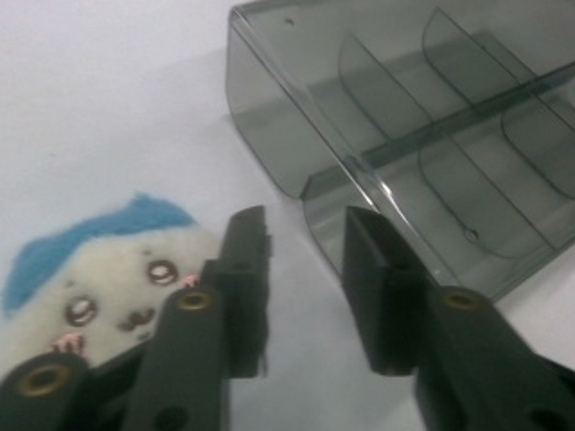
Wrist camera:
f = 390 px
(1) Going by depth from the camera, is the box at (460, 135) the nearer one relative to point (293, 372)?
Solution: No.
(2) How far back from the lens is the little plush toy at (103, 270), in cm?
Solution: About 9.4 cm.
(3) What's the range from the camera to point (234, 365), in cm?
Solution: About 7.6 cm.
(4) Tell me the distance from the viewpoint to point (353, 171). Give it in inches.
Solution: About 4.0 in.
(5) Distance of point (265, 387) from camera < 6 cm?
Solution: No.
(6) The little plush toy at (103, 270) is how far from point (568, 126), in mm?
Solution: About 239 mm.
